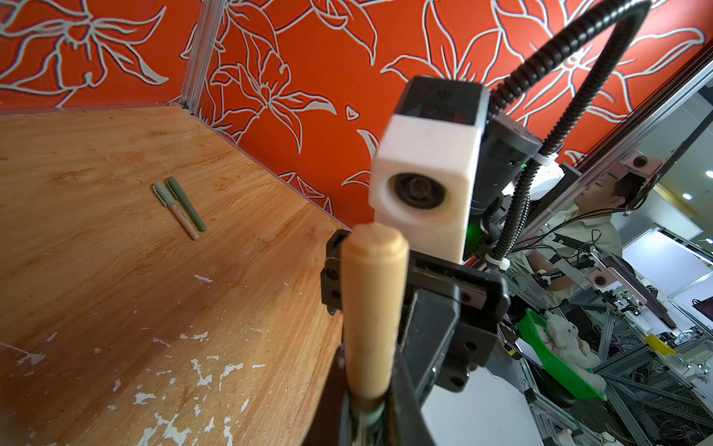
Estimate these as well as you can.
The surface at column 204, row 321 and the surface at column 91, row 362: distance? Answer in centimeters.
Straight line: 11.2cm.
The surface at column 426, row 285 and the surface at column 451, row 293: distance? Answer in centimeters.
Straight line: 1.4cm.
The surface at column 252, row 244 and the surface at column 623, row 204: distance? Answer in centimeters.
Straight line: 86.4cm.
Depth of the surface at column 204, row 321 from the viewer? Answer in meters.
It's roughly 0.360m from the lens.
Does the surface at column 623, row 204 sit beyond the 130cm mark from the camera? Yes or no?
No.
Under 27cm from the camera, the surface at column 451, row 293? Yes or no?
Yes.
